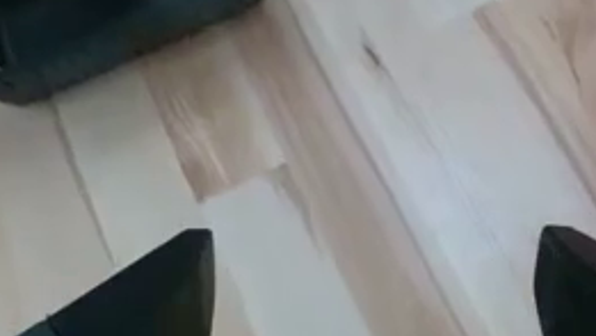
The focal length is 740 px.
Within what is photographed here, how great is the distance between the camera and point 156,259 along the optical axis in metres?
0.093

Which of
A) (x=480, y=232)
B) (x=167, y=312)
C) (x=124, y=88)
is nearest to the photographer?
(x=167, y=312)

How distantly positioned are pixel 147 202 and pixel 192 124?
0.042m

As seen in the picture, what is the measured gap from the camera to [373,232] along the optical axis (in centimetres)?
32.6

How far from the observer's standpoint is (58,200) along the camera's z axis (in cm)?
34.2

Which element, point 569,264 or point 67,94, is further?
point 67,94

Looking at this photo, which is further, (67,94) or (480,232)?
(67,94)

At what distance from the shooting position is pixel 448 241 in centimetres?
32.3

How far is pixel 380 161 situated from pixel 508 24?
0.092m

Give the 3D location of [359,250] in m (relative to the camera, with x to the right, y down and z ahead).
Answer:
(0.027, 0.036, 0.325)

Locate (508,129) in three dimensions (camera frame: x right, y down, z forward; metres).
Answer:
(0.095, -0.018, 0.335)

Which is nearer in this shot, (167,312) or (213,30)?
(167,312)

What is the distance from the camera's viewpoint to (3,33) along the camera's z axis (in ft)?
1.211

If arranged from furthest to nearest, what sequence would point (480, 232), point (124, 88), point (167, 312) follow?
point (124, 88) → point (480, 232) → point (167, 312)

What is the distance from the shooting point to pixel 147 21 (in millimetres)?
317

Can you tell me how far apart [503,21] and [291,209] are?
0.444ft

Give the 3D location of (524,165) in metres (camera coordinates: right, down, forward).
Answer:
(0.101, -0.001, 0.330)

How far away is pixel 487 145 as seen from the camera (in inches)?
13.12

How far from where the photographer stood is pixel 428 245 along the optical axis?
32.3 centimetres

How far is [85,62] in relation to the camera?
1.083ft

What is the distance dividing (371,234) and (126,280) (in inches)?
9.72

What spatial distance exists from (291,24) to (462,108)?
0.302ft

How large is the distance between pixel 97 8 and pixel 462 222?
20.7 cm
